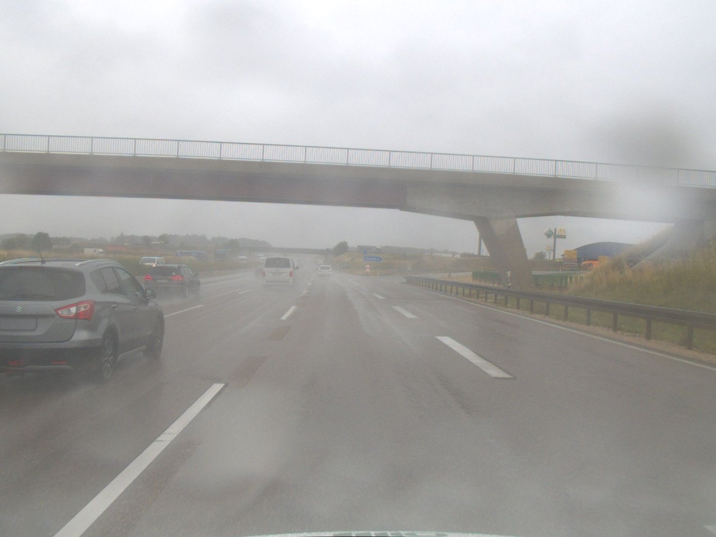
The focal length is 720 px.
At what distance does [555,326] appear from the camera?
19227mm

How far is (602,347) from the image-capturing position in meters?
14.5

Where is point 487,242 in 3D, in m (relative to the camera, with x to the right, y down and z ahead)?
(8.52, -1.63, 47.79)

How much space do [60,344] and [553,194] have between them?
132ft

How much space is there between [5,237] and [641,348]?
39.2ft

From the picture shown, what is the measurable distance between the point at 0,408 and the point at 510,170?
38.8 metres

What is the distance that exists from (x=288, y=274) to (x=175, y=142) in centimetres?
1008

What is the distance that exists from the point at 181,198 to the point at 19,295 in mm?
40554

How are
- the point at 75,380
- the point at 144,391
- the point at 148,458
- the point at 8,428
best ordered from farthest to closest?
the point at 144,391 > the point at 75,380 > the point at 8,428 > the point at 148,458

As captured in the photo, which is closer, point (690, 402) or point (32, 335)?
point (32, 335)

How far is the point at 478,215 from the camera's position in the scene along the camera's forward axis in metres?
44.1

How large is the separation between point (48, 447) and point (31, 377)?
65cm

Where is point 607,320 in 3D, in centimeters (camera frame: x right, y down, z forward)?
(754, 150, 2192)

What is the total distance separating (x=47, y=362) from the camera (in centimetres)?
699

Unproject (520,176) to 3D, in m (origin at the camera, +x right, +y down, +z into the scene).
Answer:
(9.61, -5.16, 42.83)

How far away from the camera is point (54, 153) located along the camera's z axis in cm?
4176

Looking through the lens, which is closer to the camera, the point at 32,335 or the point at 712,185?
the point at 32,335

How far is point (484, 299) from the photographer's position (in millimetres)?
36513

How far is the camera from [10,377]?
22.3ft

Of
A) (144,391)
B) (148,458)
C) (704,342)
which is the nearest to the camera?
(148,458)

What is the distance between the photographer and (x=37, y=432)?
6.86 meters

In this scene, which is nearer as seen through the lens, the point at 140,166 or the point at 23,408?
the point at 23,408

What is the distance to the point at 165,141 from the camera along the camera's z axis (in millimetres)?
41987
